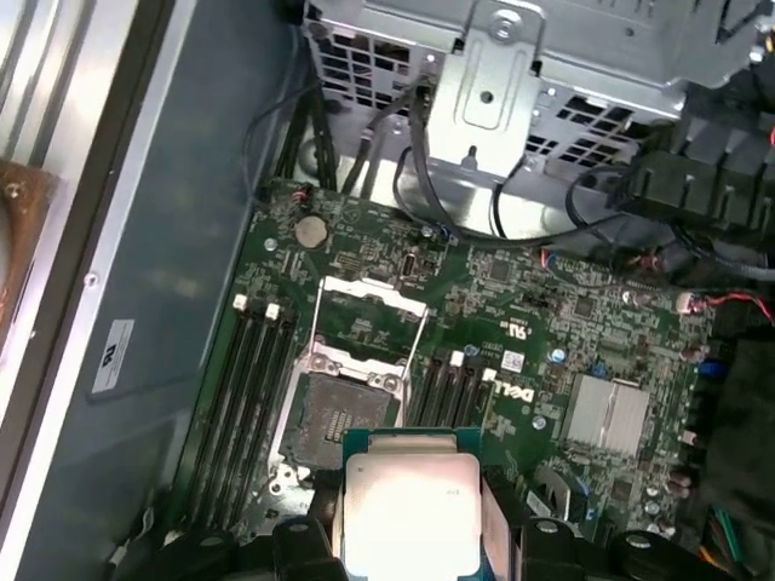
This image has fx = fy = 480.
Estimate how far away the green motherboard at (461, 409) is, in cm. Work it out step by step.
True span ≈ 30.0 cm
Endpoints: (213, 348), (674, 462)
Span in pixels = sqrt((674 - 213)^2 + (462 - 348)^2) = 475 px
Distance from the camera = focal length * true span / span in pixels = 480 * 30.0 / 475 = 30.3 cm
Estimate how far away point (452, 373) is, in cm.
29.8
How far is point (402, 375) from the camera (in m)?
0.299
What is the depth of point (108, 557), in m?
0.246
